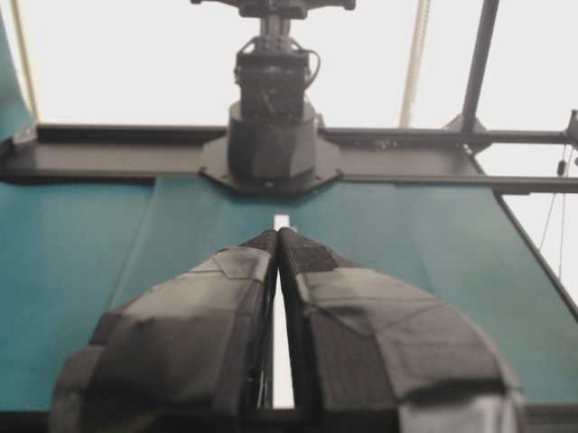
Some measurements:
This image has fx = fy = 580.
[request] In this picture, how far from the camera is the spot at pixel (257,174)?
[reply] 79.2 cm.
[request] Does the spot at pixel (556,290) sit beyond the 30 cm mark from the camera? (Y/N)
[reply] Y.
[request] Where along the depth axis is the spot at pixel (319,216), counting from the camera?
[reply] 73.5 cm.
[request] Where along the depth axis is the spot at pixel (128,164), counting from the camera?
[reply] 87.3 cm.
